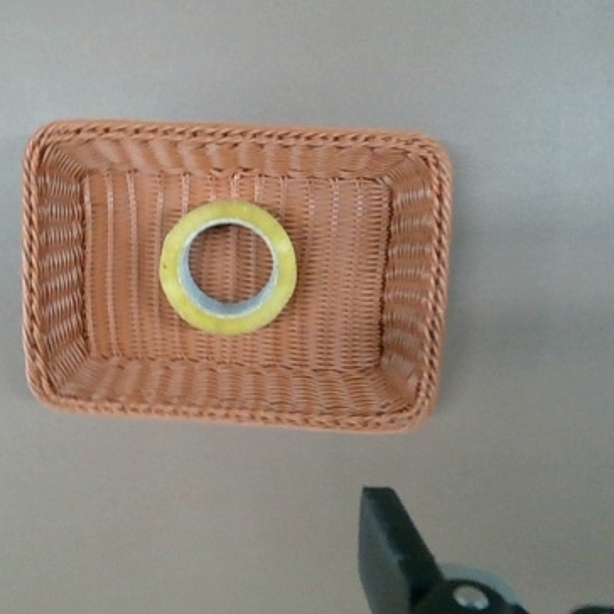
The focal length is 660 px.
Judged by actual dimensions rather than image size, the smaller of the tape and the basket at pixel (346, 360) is the tape.
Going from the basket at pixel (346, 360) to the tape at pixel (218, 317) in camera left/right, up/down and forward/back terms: 12 cm to the left, 4 cm up and 4 cm back.
